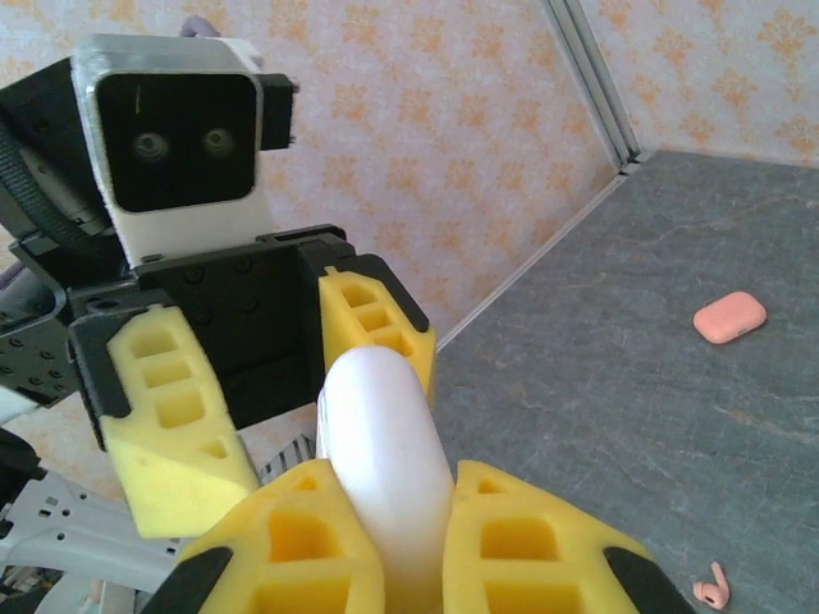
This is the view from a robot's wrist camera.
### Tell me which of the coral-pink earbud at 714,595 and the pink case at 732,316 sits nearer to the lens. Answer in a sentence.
Of the coral-pink earbud at 714,595 and the pink case at 732,316, the lower depth value goes to the coral-pink earbud.

